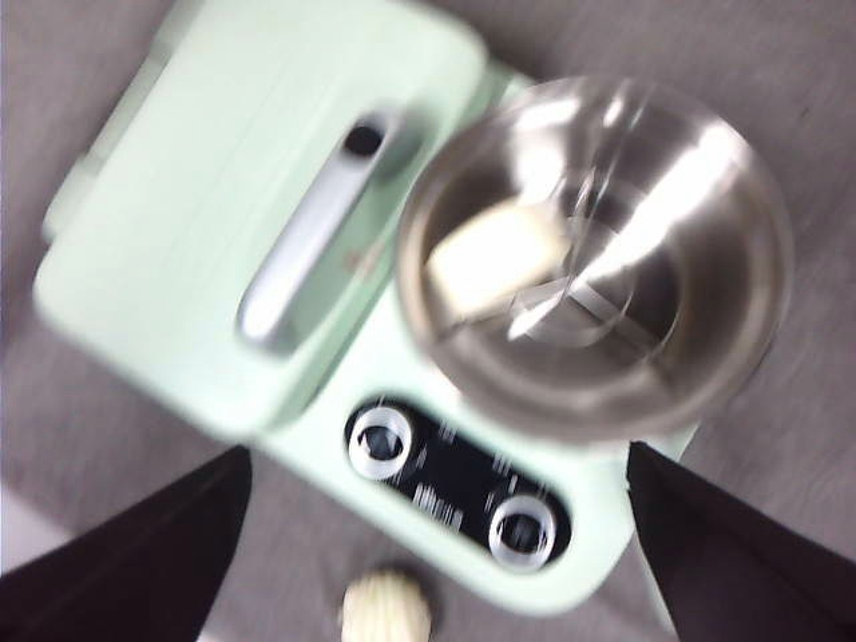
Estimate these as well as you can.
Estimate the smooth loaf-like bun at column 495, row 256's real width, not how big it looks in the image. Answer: Roughly 38mm.
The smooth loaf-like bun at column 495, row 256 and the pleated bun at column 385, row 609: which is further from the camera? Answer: The pleated bun.
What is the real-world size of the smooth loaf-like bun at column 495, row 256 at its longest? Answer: Roughly 62mm.
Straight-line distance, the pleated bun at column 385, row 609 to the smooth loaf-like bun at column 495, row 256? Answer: Roughly 225mm.
